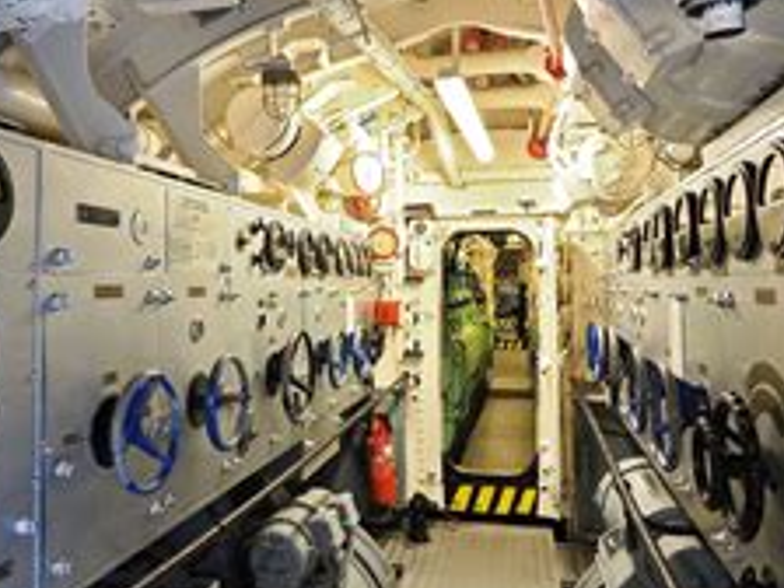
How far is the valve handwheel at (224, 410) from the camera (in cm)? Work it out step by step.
Opposite edges: (222, 355), (227, 453)
Real size ≈ 34.1 cm
Apparent size = sqrt((227 - 222)^2 + (453 - 355)^2) = 98 px
Focal length ≈ 730 px
Depth = focal length * real size / apparent size = 730 * 34.1 / 98 = 254.0 cm
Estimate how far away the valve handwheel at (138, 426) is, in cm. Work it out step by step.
Opposite edges: (144, 371), (142, 496)
Real size ≈ 33.9 cm
Apparent size = sqrt((144 - 142)^2 + (496 - 371)^2) = 125 px
Depth = focal length * real size / apparent size = 730 * 33.9 / 125 = 198.0 cm
